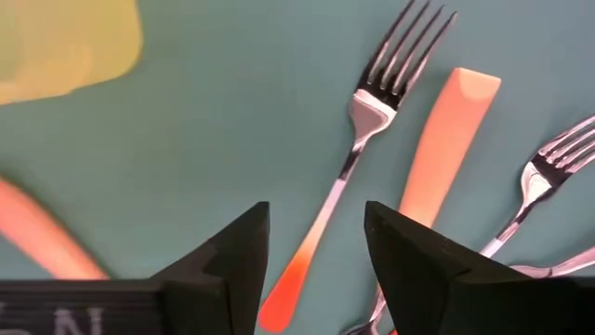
If the arm must approach the red-orange handle at <320, 232> from the side without crossing over the light orange handle at <446, 140> in the image, should it come from the right or left? Answer: left
With x counting up from the image's left edge, would assigning the light orange handle at <446, 140>'s x to the red-orange handle at <320, 232> by mistake give an x that is too large or too small? Answer: too large
